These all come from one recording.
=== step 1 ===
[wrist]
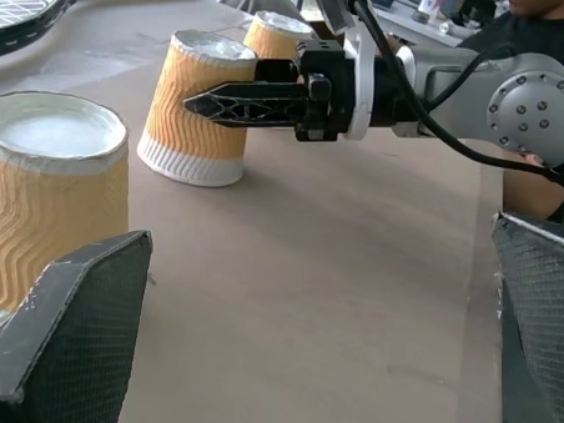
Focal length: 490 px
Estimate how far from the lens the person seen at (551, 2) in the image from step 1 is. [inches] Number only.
35.2

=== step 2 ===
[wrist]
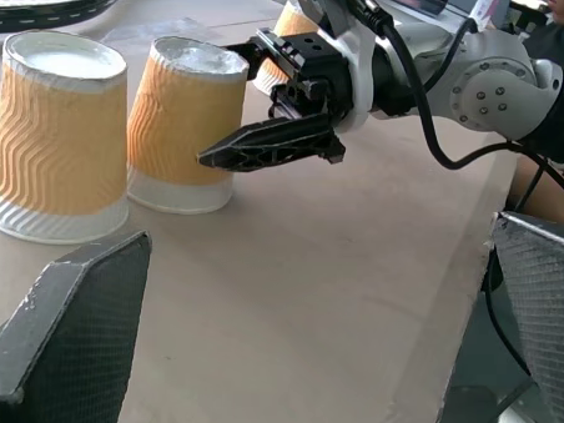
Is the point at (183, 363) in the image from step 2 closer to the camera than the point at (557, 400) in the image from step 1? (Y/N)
N.

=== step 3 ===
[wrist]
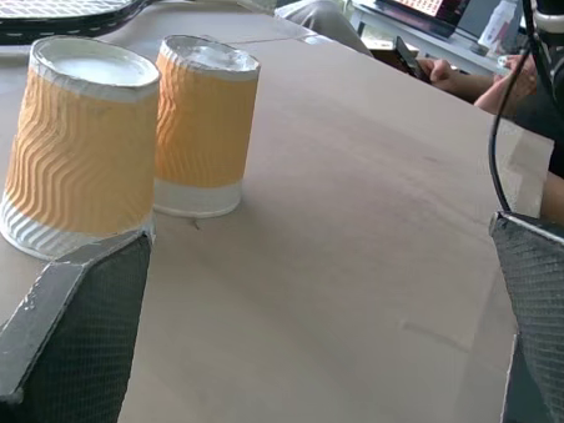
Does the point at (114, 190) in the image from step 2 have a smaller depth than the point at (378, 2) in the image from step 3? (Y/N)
Y.

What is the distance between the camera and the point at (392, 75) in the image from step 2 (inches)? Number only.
12.2

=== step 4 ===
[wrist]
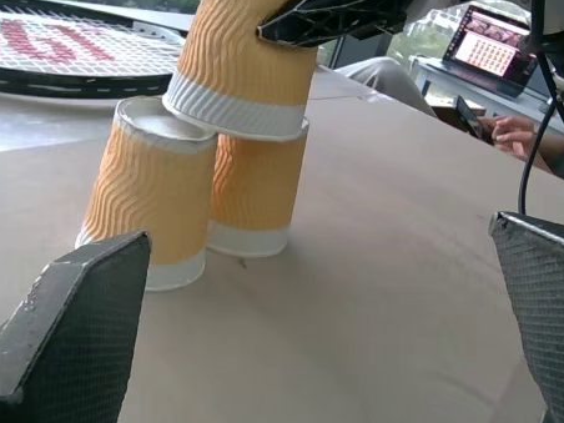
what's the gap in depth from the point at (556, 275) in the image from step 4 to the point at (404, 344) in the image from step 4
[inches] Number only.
8.0

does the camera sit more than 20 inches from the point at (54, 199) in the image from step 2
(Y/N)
N.

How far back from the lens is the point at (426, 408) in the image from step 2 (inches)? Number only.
9.1

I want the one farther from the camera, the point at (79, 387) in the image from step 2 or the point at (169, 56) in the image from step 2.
point at (169, 56) in the image from step 2

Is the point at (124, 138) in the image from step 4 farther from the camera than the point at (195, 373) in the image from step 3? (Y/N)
Y.

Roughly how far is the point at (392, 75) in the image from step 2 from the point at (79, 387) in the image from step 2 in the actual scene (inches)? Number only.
11.2

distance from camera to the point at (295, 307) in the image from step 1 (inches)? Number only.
10.2

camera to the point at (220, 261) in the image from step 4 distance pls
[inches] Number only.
11.8

